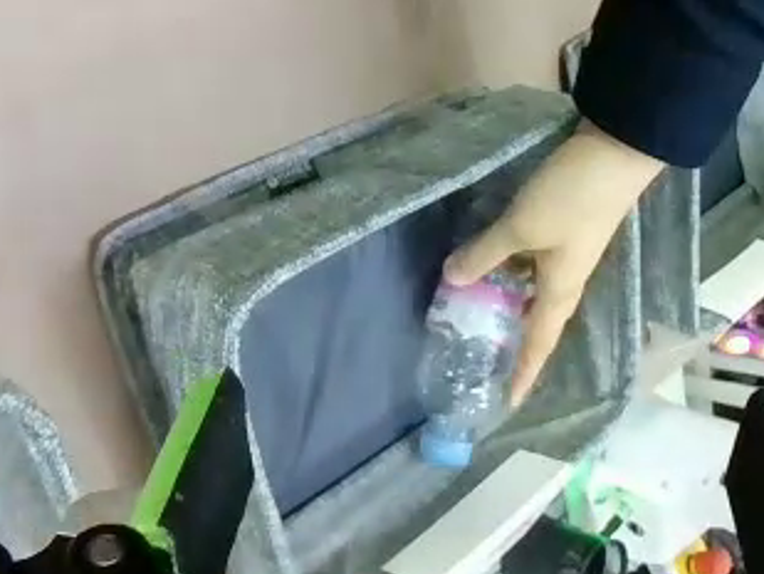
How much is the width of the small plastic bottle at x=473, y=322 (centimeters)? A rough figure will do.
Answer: 5 centimeters
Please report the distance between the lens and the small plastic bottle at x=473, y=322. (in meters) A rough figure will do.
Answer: 0.51 meters
